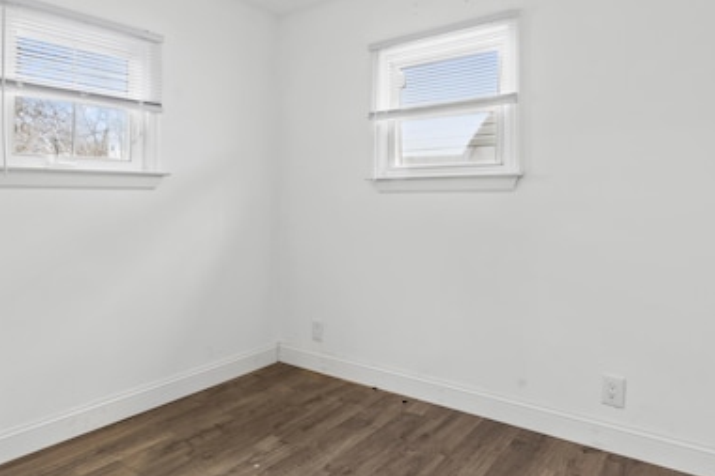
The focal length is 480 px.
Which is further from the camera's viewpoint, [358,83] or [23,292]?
[358,83]

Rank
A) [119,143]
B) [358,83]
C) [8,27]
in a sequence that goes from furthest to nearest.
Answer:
[358,83], [119,143], [8,27]

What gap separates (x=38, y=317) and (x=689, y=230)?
2948 mm

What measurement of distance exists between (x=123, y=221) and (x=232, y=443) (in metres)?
1.28

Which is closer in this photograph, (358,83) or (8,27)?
(8,27)

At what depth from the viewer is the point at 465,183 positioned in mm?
2672

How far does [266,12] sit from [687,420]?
335 centimetres

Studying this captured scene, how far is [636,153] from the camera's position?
86.9 inches

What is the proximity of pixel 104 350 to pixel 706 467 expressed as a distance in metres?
2.83

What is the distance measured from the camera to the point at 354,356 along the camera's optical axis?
316cm

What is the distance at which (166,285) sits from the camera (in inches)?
109

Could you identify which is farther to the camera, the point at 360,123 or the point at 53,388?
the point at 360,123

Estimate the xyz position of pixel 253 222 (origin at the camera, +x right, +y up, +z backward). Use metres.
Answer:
(-0.73, 0.11, -3.34)

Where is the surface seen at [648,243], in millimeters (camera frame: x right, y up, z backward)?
(1288, -19, -2197)

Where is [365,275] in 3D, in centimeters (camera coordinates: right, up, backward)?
(5, -23, -310)

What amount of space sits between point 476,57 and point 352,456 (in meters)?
2.16

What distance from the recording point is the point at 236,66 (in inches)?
124

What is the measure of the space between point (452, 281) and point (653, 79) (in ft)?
4.45

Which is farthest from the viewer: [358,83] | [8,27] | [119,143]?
[358,83]

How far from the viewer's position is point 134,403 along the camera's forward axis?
2.63 m

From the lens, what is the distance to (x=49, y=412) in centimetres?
230

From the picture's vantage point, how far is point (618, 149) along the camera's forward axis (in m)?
2.25

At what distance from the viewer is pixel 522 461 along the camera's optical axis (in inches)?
87.7
